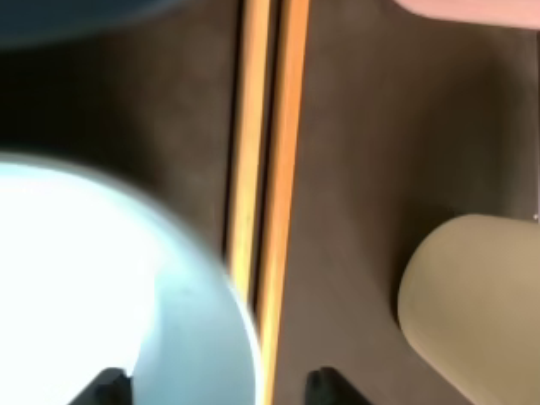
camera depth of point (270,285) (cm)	17.7
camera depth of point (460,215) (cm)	21.6
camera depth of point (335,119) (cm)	18.0
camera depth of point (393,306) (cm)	21.2
